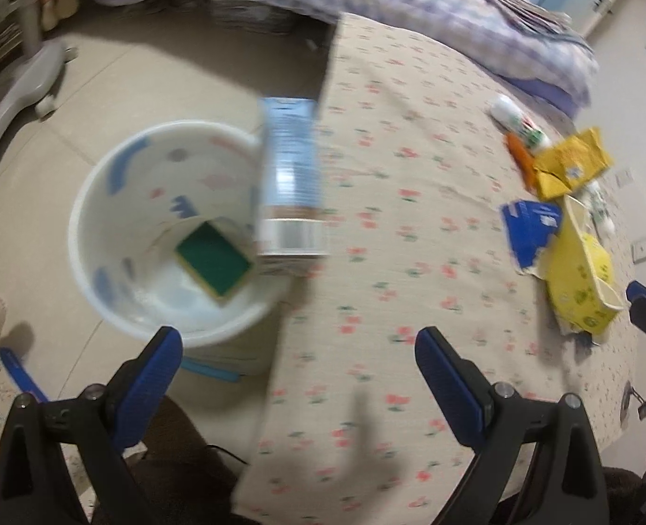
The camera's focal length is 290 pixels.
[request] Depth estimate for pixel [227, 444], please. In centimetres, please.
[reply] Looks like 40 centimetres.
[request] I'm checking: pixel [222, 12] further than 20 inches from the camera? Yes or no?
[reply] yes
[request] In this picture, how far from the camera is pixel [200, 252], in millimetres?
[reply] Approximately 331 millimetres.
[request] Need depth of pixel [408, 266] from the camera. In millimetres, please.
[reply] Close to 206 millimetres.
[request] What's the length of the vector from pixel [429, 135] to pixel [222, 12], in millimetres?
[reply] Roughly 854 millimetres.
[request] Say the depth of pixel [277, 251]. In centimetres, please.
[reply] 15 centimetres.
